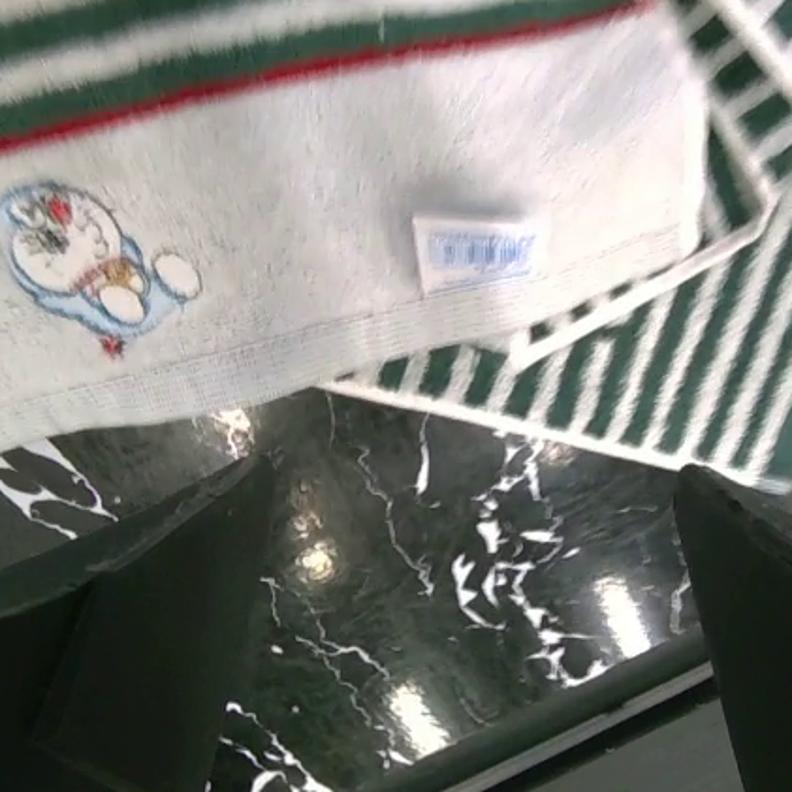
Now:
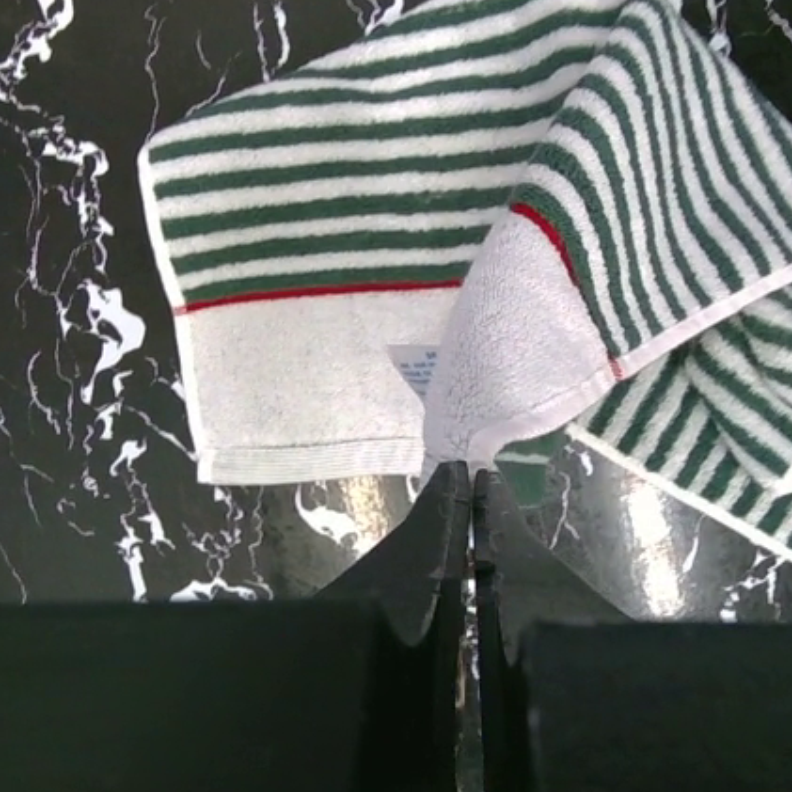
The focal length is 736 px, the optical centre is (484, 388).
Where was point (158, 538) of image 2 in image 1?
out of view
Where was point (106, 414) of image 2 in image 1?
out of view
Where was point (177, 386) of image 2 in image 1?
out of view
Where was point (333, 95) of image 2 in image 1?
out of view
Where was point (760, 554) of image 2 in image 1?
[517, 442]
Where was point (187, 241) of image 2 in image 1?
out of view
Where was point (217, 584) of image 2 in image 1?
out of view
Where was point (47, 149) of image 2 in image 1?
out of view
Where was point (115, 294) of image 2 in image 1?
out of view
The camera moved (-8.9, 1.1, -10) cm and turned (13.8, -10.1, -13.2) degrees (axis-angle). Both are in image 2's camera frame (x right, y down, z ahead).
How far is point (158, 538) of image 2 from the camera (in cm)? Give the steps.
In image 1: out of view, so can't triangulate
Depth ≈ 35.8 cm
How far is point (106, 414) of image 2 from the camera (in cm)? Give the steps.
In image 1: out of view, so can't triangulate
Depth ≈ 35.2 cm
